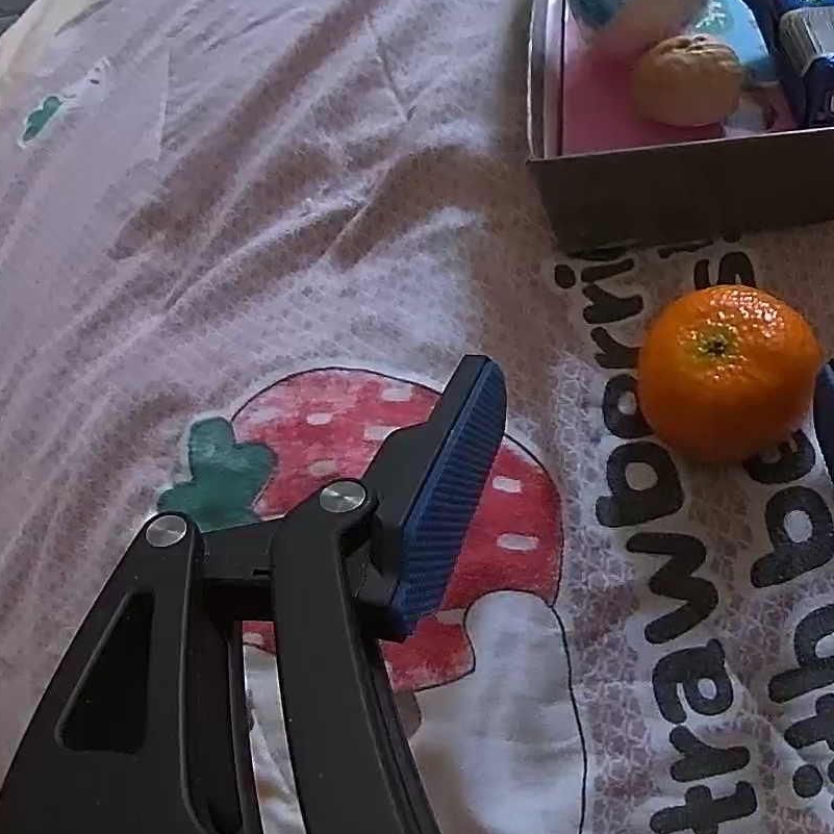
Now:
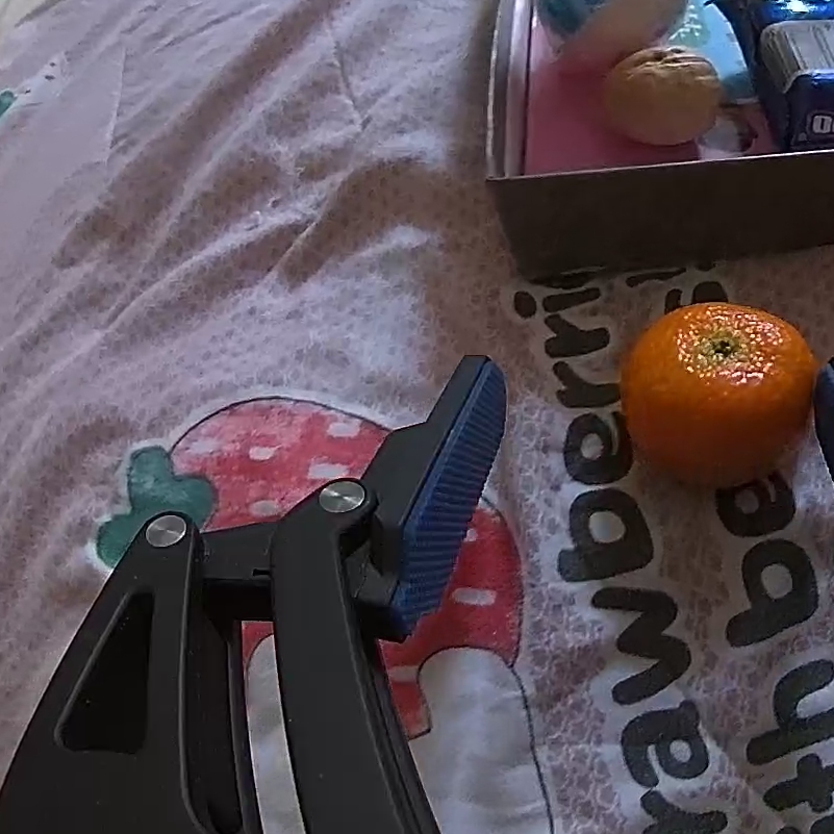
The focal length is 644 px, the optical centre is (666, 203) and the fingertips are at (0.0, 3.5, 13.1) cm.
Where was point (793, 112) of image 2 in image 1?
[811, 94]
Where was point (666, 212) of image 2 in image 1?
[695, 189]
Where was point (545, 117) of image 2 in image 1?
[579, 103]
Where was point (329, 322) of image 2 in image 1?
[381, 298]
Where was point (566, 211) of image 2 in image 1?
[602, 190]
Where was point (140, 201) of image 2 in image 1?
[194, 193]
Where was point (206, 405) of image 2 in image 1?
[265, 377]
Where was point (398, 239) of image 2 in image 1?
[444, 221]
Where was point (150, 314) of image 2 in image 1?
[209, 298]
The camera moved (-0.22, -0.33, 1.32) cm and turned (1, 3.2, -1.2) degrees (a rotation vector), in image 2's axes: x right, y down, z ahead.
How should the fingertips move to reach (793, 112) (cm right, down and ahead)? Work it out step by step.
In image 1: (811, 94)
Lens distortion: too large to triangulate
Depth ≈ 17.5 cm
Right of the camera = (x − centre x) × depth ÷ focal length = (793 − 666) × 17.5 ÷ 644 = 3.5 cm
Down from the camera = (y − centre y) × depth ÷ focal length = (112 − 203) × 17.5 ÷ 644 = -2.5 cm
From the fingertips = (right, down, depth) − fingertips = (3.5, -2.5, 17.5) − (0.0, 3.5, 13.1) = (3.5, -6.0, 4.4) cm
Between the fingers? no
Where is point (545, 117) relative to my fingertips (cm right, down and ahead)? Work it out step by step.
In image 1: (579, 103)
Lens distortion: small
Without the rotation = (579, 103) rotated by (-1, -3.2, 1.2) degrees = (544, 111)
Parallax in y = 111 − 117 = -6 px, too small to triangulate
Depth ≈ 19.6 cm
Right of the camera = (x − centre x) × depth ÷ focal length = (545 − 666) × 19.6 ÷ 644 = -3.7 cm
Down from the camera = (y − centre y) × depth ÷ focal length = (117 − 203) × 19.6 ÷ 644 = -2.6 cm
From the fingertips = (right, down, depth) − fingertips = (-3.7, -2.6, 19.6) − (0.0, 3.5, 13.1) = (-3.7, -6.1, 6.5) cm
Between the fingers? no
